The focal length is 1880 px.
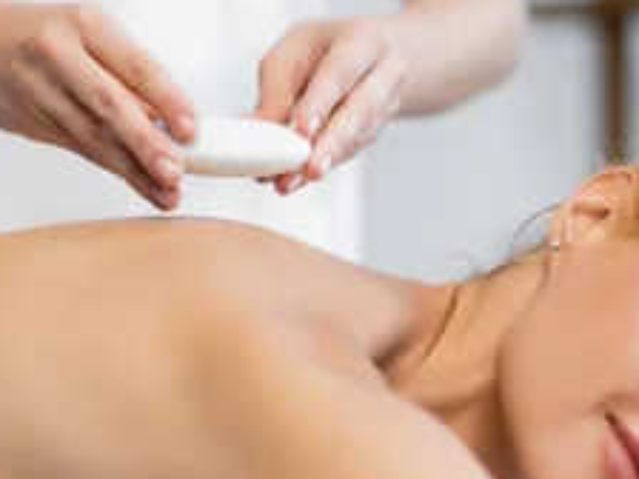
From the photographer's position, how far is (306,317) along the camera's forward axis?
1049 mm

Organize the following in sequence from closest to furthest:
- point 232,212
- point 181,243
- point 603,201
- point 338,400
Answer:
point 338,400, point 181,243, point 603,201, point 232,212

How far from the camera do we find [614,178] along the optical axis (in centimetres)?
131

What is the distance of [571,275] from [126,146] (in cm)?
30

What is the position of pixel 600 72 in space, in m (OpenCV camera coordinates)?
(0.56, -0.33, 3.79)

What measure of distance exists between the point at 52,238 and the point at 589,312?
1.09ft

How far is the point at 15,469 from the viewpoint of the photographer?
1.03 m

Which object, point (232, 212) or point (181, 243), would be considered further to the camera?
point (232, 212)

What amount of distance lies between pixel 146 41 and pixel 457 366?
55cm

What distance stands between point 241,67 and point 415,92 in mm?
207

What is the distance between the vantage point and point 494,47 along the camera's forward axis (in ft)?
5.51

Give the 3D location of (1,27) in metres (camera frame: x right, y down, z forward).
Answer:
(-0.21, -0.14, 1.24)

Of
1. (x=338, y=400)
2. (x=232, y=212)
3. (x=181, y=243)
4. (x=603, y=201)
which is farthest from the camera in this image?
(x=232, y=212)

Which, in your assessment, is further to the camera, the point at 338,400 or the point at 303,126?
the point at 303,126

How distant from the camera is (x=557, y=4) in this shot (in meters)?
3.74

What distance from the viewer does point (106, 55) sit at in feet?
3.83

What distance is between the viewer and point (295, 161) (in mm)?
1222

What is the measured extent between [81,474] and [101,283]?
0.37 ft

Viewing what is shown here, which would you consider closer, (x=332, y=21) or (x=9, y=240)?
(x=9, y=240)

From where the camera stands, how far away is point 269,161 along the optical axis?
3.94 feet

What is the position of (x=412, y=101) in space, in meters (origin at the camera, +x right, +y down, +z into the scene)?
(0.08, -0.11, 1.54)

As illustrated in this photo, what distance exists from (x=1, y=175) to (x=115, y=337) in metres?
0.59

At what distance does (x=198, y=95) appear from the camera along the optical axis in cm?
166
